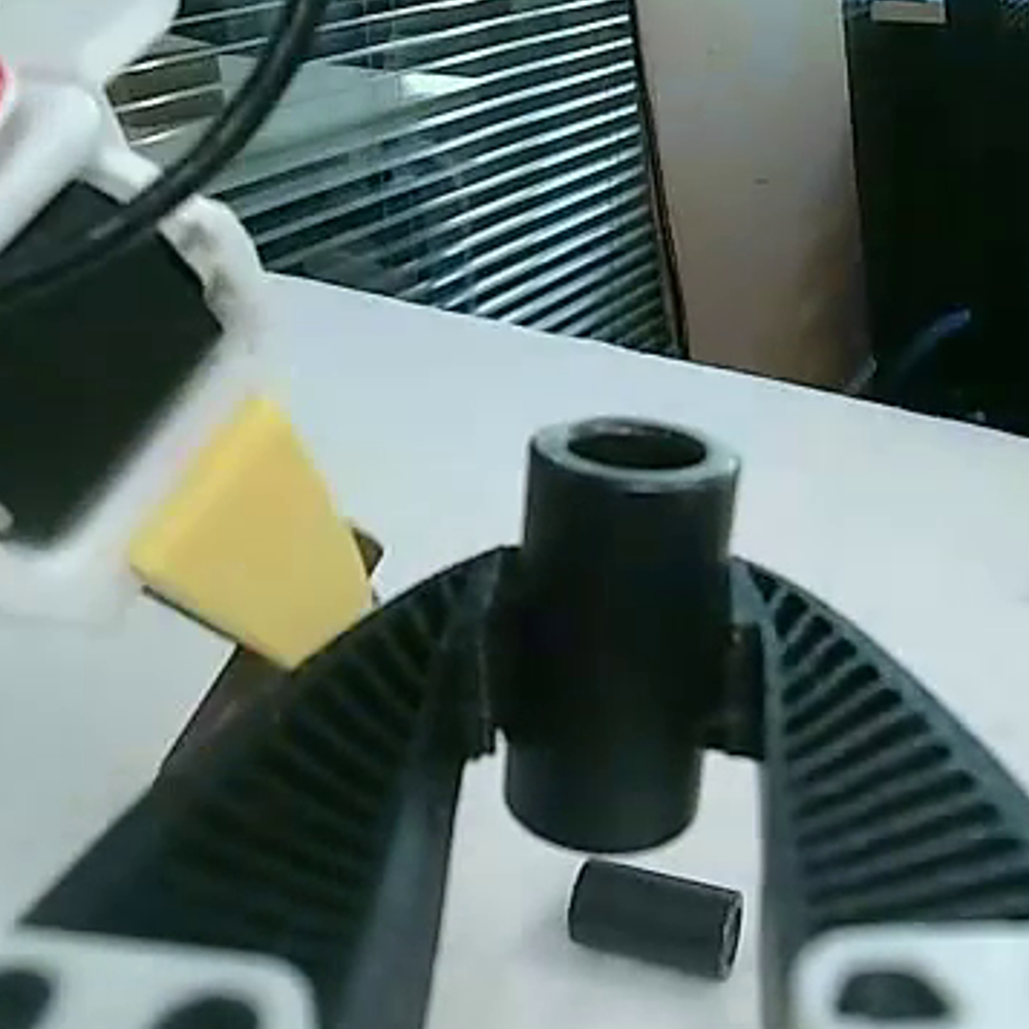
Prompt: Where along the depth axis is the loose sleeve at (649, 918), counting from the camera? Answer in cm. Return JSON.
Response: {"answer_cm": 26.5}

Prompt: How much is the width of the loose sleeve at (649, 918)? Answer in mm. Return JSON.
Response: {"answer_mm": 17}

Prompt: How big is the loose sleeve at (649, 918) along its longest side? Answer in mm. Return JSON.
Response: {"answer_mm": 35}

